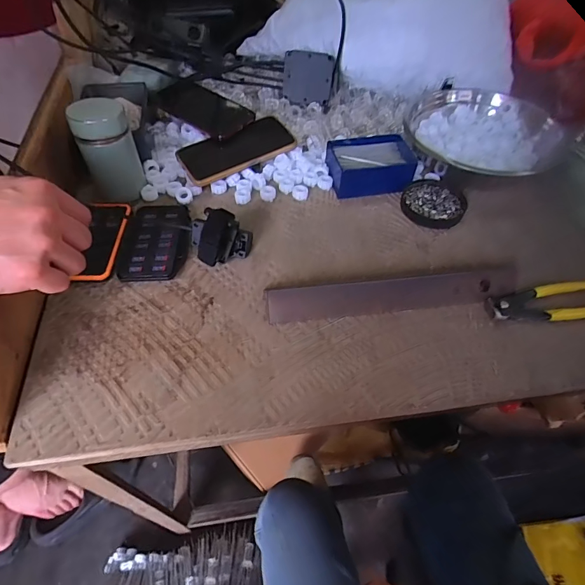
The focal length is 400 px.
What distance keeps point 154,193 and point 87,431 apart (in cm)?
32.8

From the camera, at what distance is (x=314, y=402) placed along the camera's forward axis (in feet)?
1.245

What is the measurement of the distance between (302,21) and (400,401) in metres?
0.668

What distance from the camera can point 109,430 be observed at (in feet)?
1.172

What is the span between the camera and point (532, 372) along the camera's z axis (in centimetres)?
40.2

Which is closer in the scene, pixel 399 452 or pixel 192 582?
pixel 192 582

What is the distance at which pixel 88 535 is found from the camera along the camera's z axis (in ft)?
3.281

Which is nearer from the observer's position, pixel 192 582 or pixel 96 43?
pixel 96 43

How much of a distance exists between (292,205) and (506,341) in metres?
0.315

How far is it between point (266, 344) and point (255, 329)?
2.3 cm

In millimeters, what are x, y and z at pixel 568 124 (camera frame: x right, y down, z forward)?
(447, -273, 645)

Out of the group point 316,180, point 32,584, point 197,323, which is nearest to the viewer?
point 197,323

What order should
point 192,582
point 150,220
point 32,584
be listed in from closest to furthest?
point 150,220, point 192,582, point 32,584

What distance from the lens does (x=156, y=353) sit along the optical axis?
406mm

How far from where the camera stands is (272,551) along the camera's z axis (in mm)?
493

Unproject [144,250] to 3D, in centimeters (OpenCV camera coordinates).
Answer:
(-17.9, -5.1, 48.3)

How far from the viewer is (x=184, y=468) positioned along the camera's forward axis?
952mm

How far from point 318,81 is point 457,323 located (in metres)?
0.459

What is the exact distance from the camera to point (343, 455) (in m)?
1.107

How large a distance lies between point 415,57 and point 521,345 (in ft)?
1.584

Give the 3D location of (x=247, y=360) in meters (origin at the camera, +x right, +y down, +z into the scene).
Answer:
(-0.045, 0.069, 0.403)

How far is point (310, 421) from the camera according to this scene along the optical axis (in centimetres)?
37.1

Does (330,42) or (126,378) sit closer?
(126,378)
